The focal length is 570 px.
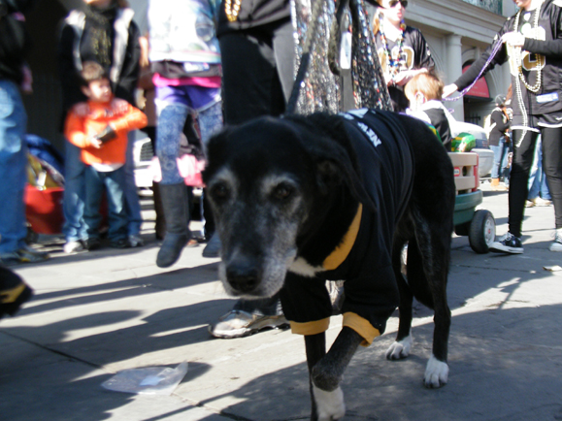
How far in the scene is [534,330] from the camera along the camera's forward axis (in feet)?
9.85

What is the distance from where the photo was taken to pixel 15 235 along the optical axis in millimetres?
5428

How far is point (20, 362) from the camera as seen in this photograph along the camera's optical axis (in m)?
2.83

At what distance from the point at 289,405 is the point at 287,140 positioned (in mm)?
1054

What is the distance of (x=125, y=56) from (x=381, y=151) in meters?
4.37

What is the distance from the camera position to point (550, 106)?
515cm

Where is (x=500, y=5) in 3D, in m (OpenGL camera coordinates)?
(10.03, 9.38, -25.62)

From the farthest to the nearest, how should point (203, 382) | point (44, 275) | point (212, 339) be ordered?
1. point (44, 275)
2. point (212, 339)
3. point (203, 382)

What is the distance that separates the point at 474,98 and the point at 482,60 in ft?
70.1

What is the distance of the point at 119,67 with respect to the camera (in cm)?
589

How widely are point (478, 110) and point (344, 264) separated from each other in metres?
27.0

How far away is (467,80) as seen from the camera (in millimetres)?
5493

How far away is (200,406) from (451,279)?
265cm

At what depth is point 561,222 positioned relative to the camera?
5.35 metres

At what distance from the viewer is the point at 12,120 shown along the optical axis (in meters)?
5.16

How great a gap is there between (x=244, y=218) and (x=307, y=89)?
145 cm

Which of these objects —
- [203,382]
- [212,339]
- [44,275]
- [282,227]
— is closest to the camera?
[282,227]

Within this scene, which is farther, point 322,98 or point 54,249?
point 54,249

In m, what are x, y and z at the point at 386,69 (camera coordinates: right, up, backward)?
(1.00, 1.34, -5.36)

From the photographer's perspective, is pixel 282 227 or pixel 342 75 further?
pixel 342 75

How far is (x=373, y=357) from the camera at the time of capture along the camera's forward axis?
2.77 meters

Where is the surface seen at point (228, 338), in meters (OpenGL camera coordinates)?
(-0.28, -0.70, -3.11)

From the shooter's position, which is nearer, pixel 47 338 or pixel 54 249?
pixel 47 338
